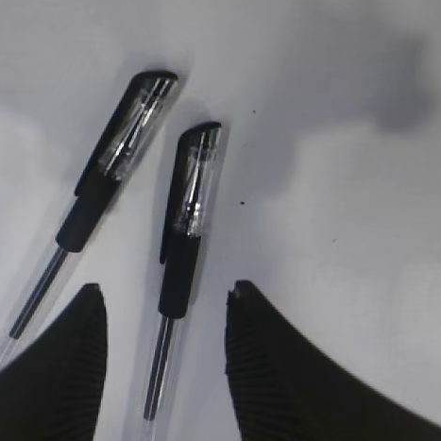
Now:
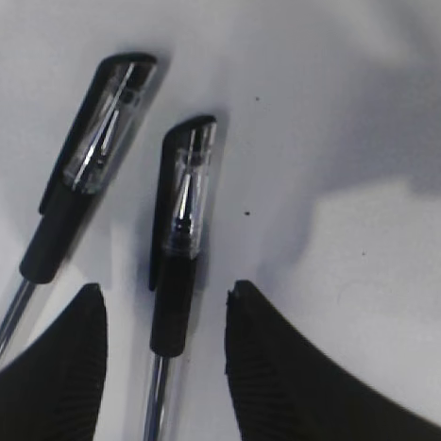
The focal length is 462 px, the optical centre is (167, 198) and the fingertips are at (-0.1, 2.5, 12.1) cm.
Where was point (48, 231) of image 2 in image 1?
[81, 209]
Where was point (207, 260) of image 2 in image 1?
[209, 238]
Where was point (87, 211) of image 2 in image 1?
[115, 193]
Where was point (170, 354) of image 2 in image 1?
[175, 316]
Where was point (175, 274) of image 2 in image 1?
[181, 250]
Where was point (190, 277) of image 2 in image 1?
[194, 252]
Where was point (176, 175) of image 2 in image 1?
[187, 167]
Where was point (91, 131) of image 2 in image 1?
[122, 130]
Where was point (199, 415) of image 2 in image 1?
[196, 375]
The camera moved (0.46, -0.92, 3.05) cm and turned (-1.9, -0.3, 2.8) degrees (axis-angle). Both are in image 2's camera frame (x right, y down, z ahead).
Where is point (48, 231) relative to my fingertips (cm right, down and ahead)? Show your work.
In image 1: (81, 209)
Lens distortion: small
Without the rotation = (81, 209) rotated by (1.9, 0.3, -2.8) degrees = (84, 198)
Disparity in x = 84 - 48 = 36 px
Pixels from centre = 84 - 167 = -83 px
Depth = (focal length * move right - pixels from centre * move ahead) / disparity = (462 * 0.46 - (-83) * 3.05) / 36 = (212.52 - (-253.15)) / 36 = 465.67 / 36 = 12.9 cm
Right of the camera = (x - centre x) * depth / focal length = (48 - 167) * 12.9 / 462 = -3.3 cm
Down from the camera = (y - centre y) * depth / focal length = (231 - 198) * 12.9 / 462 = 0.9 cm
From the fingertips = (right, down, depth) - fingertips = (-3.3, 0.9, 12.9) - (-0.1, 2.5, 12.1) = (-3.2, -1.6, 0.8) cm
Between the fingers? maybe
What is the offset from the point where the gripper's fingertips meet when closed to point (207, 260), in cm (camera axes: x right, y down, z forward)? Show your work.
In image 1: (209, 238)
Lens distortion: small
Without the rotation = (209, 238) rotated by (1.9, 0.3, -2.8) degrees = (213, 220)
Disparity in y = 220 - 260 = -40 px
Pixels from centre = 220 - 198 = 22 px
Depth = (focal length * move down - pixels from centre * move ahead) / disparity = (462 * (-0.92) - 22 * 3.05) / (-40) = (-425.04 - 67.1) / (-40) = -492.14 / (-40) = 12.3 cm
Right of the camera = (x - centre x) * depth / focal length = (207 - 167) * 12.3 / 462 = 1.1 cm
Down from the camera = (y - centre y) * depth / focal length = (260 - 198) * 12.3 / 462 = 1.7 cm
From the fingertips = (right, down, depth) - fingertips = (1.1, 1.7, 12.3) - (-0.1, 2.5, 12.1) = (1.2, -0.8, 0.2) cm
Between the fingers? maybe
